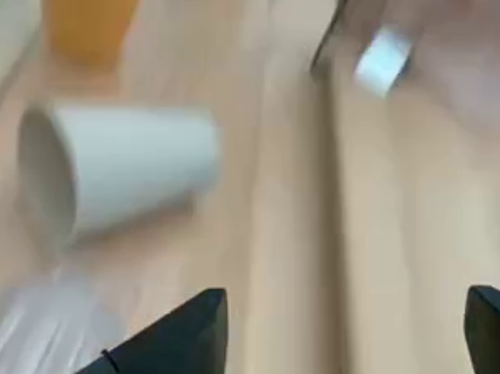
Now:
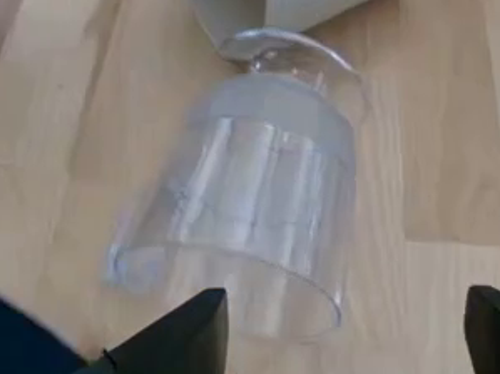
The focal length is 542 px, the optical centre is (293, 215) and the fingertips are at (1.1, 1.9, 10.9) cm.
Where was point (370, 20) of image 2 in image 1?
[167, 221]
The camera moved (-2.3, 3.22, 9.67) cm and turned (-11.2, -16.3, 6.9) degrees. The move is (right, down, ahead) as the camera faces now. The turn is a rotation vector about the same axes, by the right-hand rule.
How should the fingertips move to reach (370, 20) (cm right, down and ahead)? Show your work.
In image 1: (167, 221)
Lens distortion: small
Without the rotation = (167, 221) rotated by (11.2, 16.3, -6.9) degrees = (318, 120)
Disparity in y = 120 - 20 = 100 px
Pixels from centre = 120 - 215 = -95 px
Depth = (focal length · move down - pixels from centre · move ahead) / disparity = (542 · 3.22 - (-95) · 9.67) / 100 = (1745.24 - (-918.65)) / 100 = 2663.89 / 100 = 26.6 cm
Right of the camera = (x - centre x) · depth / focal length = (370 - 293) · 26.6 / 542 = 3.8 cm
Down from the camera = (y - centre y) · depth / focal length = (20 - 215) · 26.6 / 542 = -9.6 cm
Offset = (right, down, depth) - fingertips = (3.8, -9.6, 26.6) - (1.1, 1.9, 10.9) = (2.7, -11.5, 15.7) cm
If I closed now, would that point be between the fingertips? no
